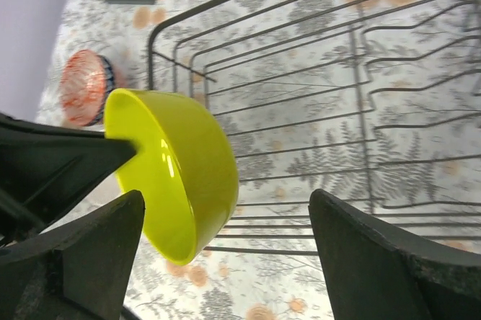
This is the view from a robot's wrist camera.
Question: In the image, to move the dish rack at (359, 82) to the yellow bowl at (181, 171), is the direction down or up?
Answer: down

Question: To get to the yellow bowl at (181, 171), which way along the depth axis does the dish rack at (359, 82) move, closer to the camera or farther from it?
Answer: closer

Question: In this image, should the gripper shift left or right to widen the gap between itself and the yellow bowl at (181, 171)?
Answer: right

